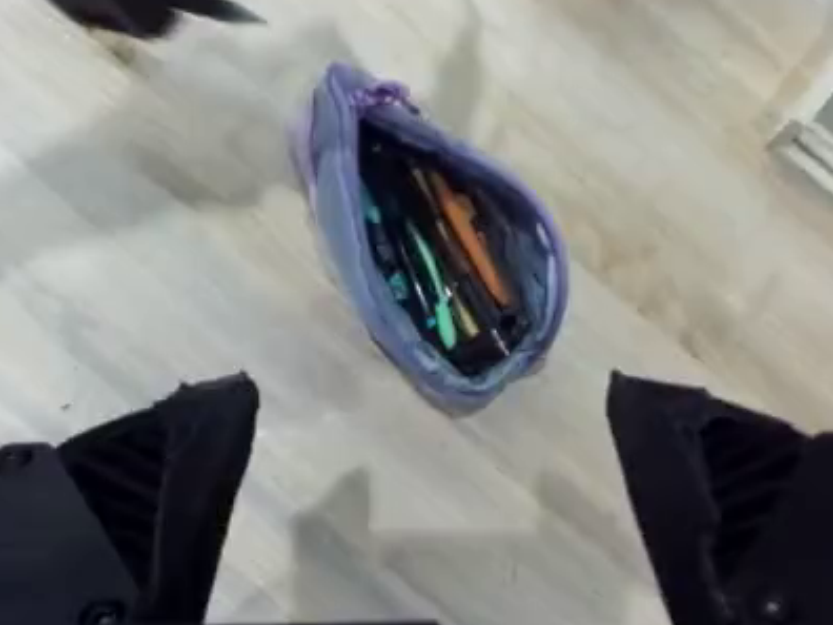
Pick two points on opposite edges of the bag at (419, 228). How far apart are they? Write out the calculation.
Actual span: about 20.3 cm
Endpoints: (312, 105), (537, 363)
Apparent span = sqrt((537 - 312)^2 + (363 - 105)^2) = 342 px
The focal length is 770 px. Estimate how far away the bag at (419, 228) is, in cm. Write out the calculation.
Distance = focal length * actual span / apparent span = 770 * 20.3 / 342 = 45.7 cm
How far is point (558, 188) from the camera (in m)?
0.516
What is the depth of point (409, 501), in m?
0.470
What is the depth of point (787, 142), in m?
0.518
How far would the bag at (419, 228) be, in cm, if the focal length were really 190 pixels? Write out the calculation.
Distance = focal length * actual span / apparent span = 190 * 20.3 / 342 = 11.3 cm
